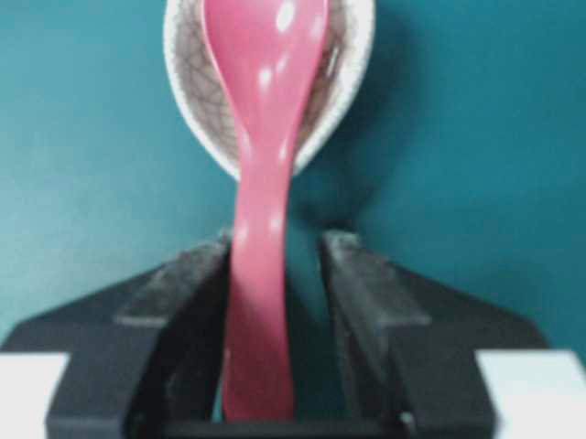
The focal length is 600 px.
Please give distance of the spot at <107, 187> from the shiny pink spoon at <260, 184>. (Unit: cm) Looks like 6.9 centimeters.
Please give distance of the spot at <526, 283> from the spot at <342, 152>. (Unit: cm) Looks like 6.8 centimeters.
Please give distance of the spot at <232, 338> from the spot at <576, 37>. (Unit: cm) Looks like 14.7 centimeters.
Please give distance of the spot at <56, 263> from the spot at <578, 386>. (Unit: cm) Looks like 16.1 centimeters.
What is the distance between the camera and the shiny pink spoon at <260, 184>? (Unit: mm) That's 154 millimeters.
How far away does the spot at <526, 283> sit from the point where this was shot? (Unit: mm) Approximately 171 millimeters.
